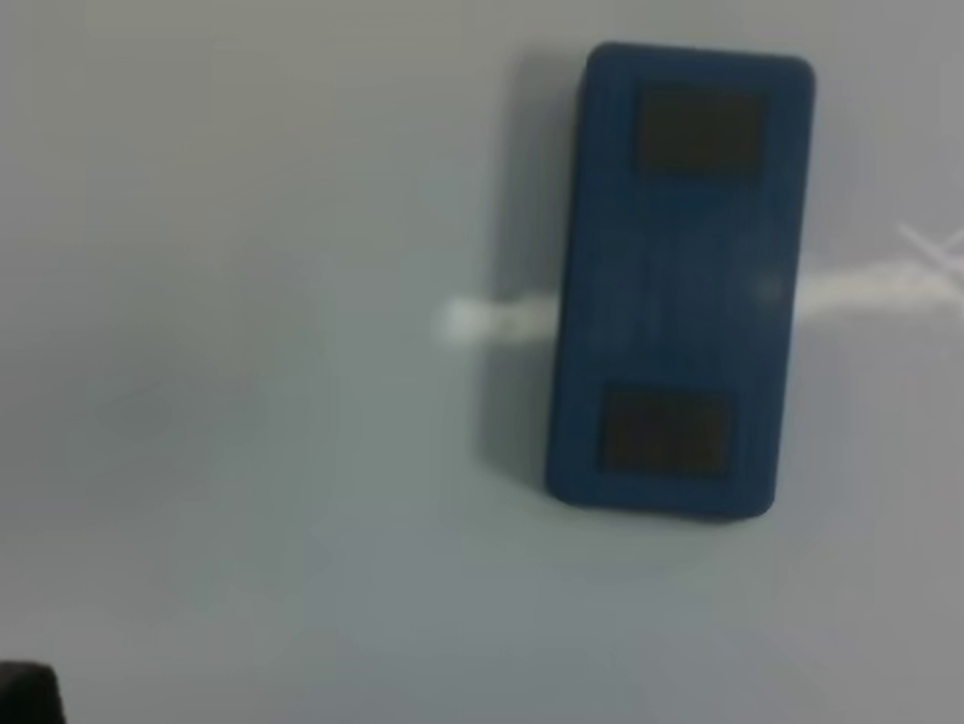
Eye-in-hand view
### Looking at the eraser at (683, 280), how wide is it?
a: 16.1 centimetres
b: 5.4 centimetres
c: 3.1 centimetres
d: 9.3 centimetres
b

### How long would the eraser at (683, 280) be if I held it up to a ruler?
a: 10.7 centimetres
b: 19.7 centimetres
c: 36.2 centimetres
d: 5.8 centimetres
a

